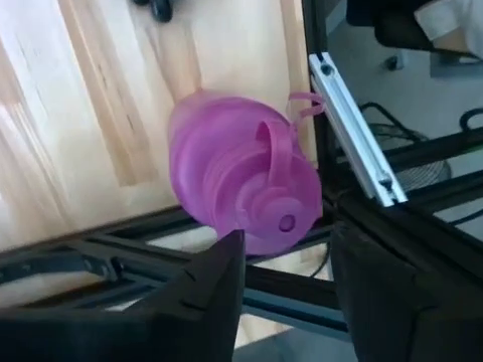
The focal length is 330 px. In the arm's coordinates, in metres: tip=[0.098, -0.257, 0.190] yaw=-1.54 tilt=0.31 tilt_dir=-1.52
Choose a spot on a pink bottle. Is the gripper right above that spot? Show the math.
Pink bottle: pixel (245, 180)
Spot straight below the gripper: (279, 227)
Error right in the picture ≈ -0.009 m
Error up in the picture ≈ 0.013 m
Picture right, in the arm's axes = (cos(yaw), sin(yaw)) = (cos(-1.54), sin(-1.54)) = (0.031, -1.000)
Picture up, in the arm's axes = (-sin(yaw), cos(yaw)) = (1.000, 0.031)
Move = error right × picture right + error up × picture up = -0.009 × (0.031, -1.000) + 0.013 × (1.000, 0.031) = (0.013, 0.009) m
Goal = tip + move = (0.098, -0.257) + (0.013, 0.009) = (0.111, -0.248) m
Distance to move = √(0.013² + 0.009²) = 0.016 m
Lined up (within 0.02 m)? 0.016 < 0.02, so yes
